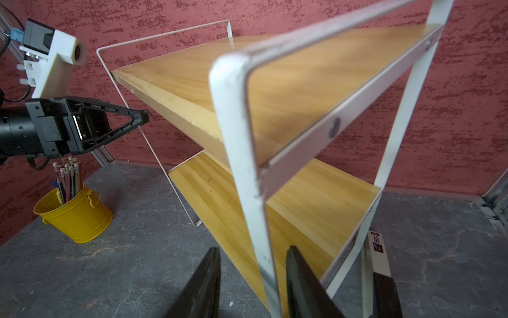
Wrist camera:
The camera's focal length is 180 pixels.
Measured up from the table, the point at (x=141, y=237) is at 0 inches.
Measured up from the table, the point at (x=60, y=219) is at 3 inches.
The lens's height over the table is 14 inches.
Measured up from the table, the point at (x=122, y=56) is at 13 inches.
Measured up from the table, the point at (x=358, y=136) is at 5 inches.
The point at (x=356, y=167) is 1 inch above the table.
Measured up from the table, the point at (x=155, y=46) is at 13 inches.
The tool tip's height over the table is 11 inches.
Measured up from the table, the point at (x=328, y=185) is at 6 inches.
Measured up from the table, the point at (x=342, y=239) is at 6 inches.
